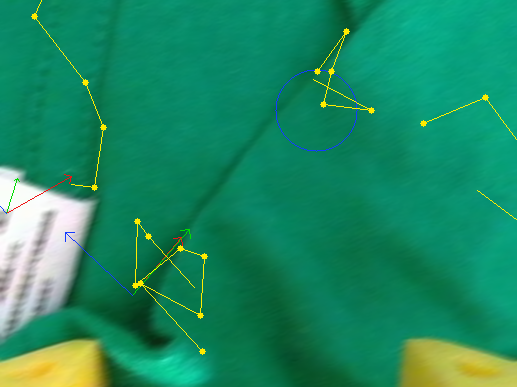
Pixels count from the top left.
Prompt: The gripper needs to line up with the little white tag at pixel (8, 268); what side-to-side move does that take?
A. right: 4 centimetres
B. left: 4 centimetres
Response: B. left: 4 centimetres

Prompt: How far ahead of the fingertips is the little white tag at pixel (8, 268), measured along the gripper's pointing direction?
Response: 1 centimetre.

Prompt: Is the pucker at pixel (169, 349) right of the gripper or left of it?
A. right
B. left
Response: B. left

